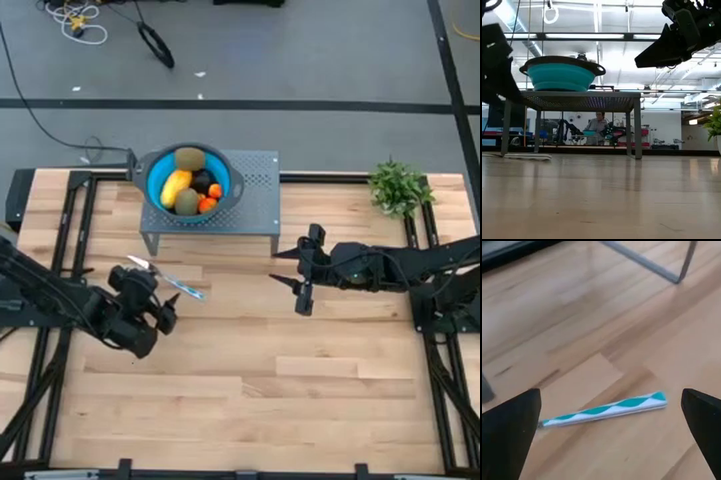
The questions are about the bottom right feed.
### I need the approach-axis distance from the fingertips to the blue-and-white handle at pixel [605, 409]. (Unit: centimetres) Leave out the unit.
8.3

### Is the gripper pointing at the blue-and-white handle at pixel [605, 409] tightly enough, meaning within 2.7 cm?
no

